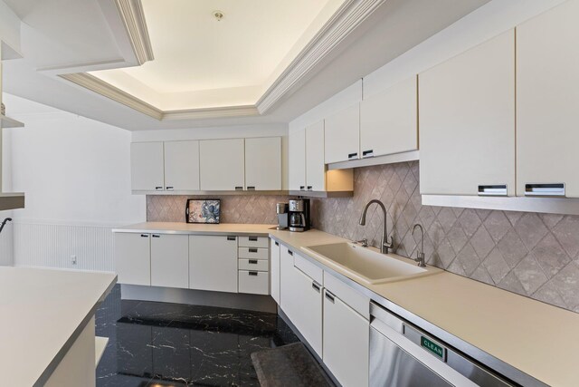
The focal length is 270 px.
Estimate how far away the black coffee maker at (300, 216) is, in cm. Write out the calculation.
Edge pixels: (299, 197), (299, 231)
True size ≈ 39.4 cm
Size in pixels = 231 - 197 = 34 px
Depth = focal length × true size / size in pixels = 270 × 39.4 / 34 = 312.9 cm
